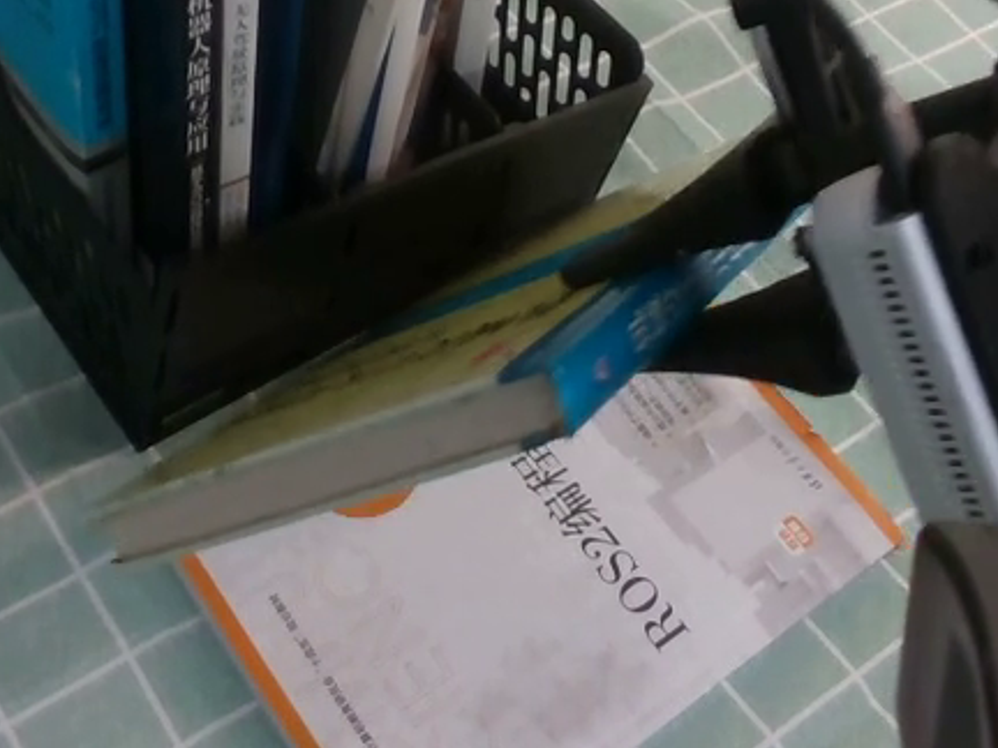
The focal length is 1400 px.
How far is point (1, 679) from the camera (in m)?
0.510
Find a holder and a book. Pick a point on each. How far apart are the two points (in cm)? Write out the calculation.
Holder: pixel (169, 340), depth: about 51.1 cm
Book: pixel (472, 636), depth: about 53.8 cm
Difference across the image: about 15.8 cm
Depth difference = 53.8 - 51.1 = 2.7 cm
Straight-line distance = sqrt(difference across the image^2 + depth difference^2) = sqrt(15.8^2 + 2.7^2) = 16.0 cm
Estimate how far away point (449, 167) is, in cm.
55.0
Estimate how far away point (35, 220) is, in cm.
56.1
